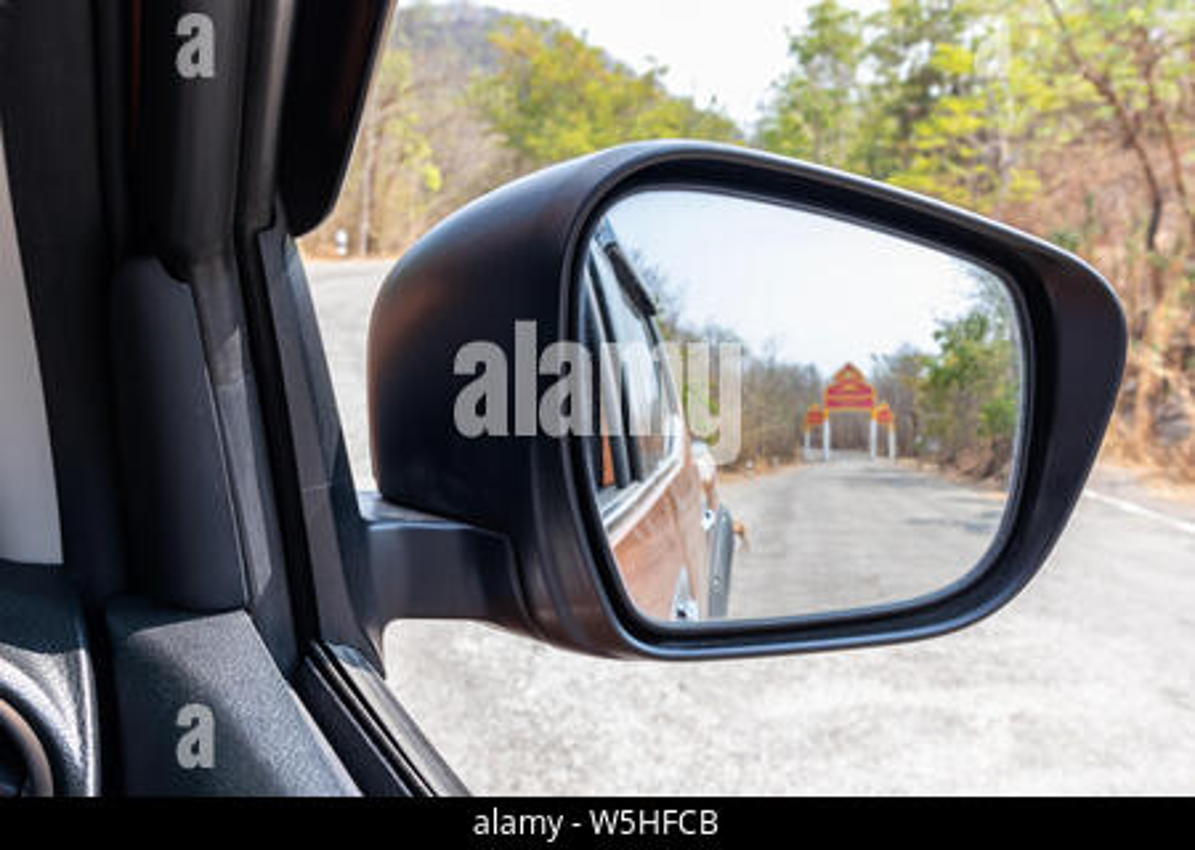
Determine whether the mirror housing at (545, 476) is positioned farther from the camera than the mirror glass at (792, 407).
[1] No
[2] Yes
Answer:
[1]
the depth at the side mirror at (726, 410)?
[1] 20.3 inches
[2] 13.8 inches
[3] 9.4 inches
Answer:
[1]
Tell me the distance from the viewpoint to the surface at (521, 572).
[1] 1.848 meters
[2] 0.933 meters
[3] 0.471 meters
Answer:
[3]
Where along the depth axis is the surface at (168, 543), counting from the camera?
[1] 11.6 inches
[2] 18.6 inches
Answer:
[2]
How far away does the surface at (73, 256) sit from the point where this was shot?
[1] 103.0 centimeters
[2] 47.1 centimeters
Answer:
[2]
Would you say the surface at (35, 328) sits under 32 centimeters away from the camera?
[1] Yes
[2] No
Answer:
[2]
